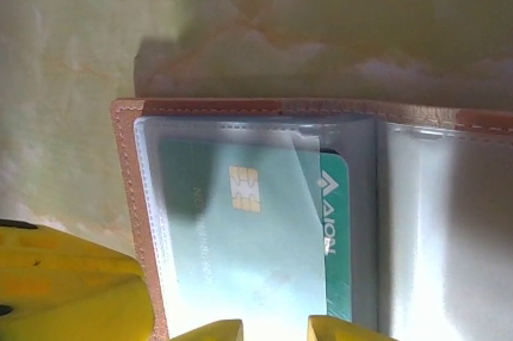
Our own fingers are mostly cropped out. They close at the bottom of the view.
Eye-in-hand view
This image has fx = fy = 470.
The teal credit card at (257, 216) lies ahead of the gripper tips, along the gripper axis, by 2.6 cm.
Measured left/right from the fingertips, the teal credit card at (257, 216) sits 0.4 cm to the left.
To bring the jaws onto the teal credit card at (257, 216) vertically in the wrist view, the gripper should travel 1.3 cm up.
